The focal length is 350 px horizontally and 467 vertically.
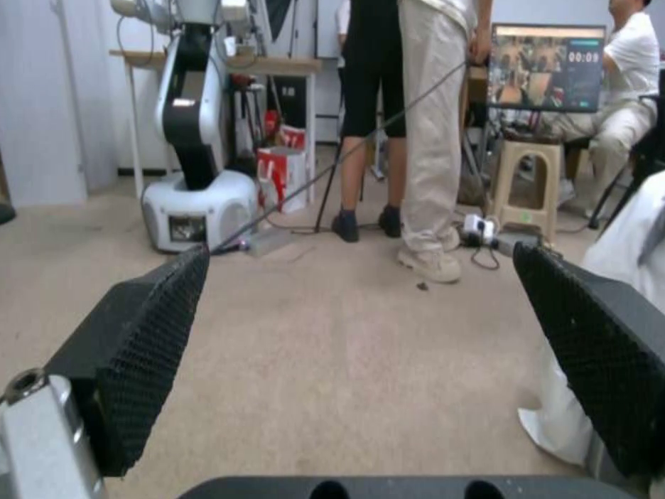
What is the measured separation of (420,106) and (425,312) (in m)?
0.577

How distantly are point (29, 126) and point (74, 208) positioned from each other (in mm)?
323

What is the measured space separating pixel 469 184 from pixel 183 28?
1.693m

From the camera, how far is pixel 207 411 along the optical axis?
0.815 m

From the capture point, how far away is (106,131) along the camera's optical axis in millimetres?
1742

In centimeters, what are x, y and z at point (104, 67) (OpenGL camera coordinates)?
(-115.3, 68.9, -171.2)

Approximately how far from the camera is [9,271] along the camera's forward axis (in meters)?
1.153

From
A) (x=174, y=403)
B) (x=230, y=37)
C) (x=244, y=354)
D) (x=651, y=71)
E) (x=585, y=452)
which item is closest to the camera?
(x=585, y=452)

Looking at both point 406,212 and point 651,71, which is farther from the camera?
point 651,71

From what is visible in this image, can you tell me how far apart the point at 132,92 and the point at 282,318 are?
1.129m

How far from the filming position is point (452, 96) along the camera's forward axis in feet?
4.207

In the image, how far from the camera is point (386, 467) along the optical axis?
2.373ft

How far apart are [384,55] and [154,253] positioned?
1.129 metres

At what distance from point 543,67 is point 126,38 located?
2205mm

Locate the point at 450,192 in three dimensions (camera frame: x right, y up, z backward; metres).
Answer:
(0.470, 0.172, -1.377)

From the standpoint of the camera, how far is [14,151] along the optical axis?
1.421 metres

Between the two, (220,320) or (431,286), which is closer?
(220,320)

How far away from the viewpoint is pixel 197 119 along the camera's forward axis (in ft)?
4.071

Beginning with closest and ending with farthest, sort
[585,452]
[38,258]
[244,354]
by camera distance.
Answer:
1. [585,452]
2. [244,354]
3. [38,258]

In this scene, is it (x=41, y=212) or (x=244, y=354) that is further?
(x=41, y=212)

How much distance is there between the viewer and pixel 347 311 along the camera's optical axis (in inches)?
46.44

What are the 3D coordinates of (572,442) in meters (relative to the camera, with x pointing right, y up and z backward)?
(0.503, -0.303, -0.714)

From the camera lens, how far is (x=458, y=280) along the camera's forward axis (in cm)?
141.1
